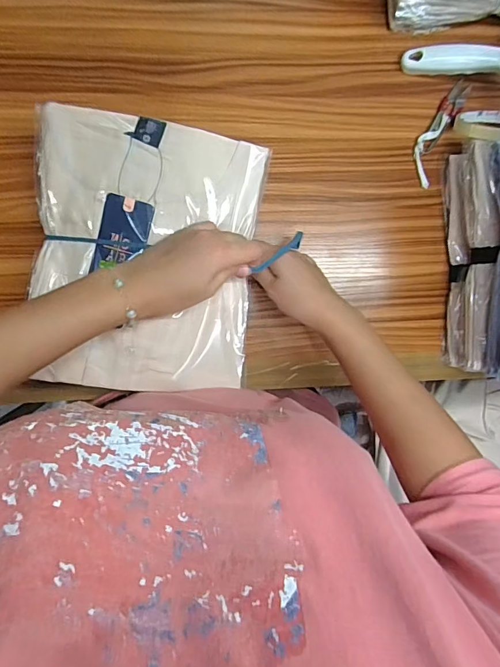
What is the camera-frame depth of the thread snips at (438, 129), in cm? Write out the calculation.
Opposite edges: (464, 80), (419, 184)
True span parallel to the image plane ≈ 13.6 cm
Span in the image = sqrt((464 - 419)^2 + (184 - 80)^2) = 113 px
Focal length ≈ 430 px
Depth = focal length * true span / span in the image = 430 * 13.6 / 113 = 51.8 cm
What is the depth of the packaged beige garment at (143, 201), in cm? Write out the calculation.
Opposite edges: (149, 118), (149, 391)
True span parallel to the image plane ≈ 26.9 cm
Span in the image = 391 - 118 = 273 px
Depth = focal length * true span / span in the image = 430 * 26.9 / 273 = 42.4 cm
